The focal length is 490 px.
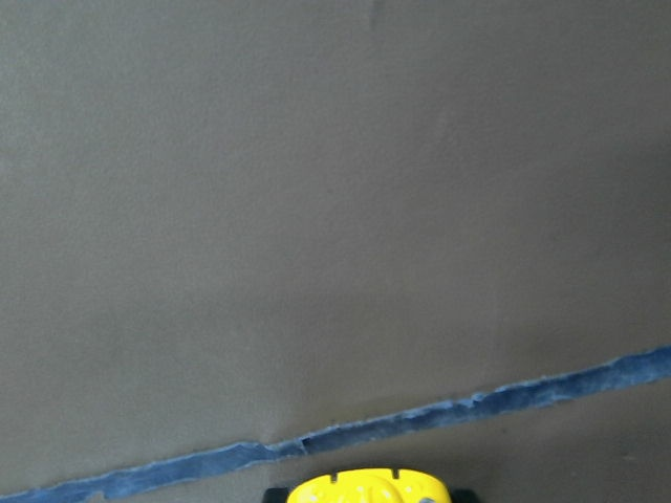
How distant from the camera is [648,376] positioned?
0.442 ft

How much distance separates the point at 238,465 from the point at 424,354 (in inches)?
2.61

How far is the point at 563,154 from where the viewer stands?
12.0 cm

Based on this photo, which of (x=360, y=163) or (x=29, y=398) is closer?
(x=360, y=163)

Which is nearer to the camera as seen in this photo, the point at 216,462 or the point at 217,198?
the point at 217,198

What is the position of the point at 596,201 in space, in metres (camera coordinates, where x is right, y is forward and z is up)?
(0.065, 0.123, 0.013)

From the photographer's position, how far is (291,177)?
0.124 m

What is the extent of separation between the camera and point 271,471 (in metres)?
0.148

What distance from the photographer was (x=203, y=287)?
5.24 inches

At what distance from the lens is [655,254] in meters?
0.125

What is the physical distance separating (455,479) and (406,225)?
0.080 m

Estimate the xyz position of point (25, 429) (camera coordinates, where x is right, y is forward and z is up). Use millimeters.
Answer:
(-95, 148, -53)

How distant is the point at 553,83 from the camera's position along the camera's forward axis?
116mm

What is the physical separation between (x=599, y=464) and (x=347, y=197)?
0.108m

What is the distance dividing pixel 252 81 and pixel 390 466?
11.5 cm

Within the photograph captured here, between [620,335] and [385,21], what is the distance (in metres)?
0.102

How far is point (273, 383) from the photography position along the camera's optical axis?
140mm

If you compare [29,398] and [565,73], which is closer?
[565,73]

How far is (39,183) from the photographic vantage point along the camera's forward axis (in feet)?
0.418

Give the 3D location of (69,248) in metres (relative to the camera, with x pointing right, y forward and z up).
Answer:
(-0.072, 0.132, 0.001)

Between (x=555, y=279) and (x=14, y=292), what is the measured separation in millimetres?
148
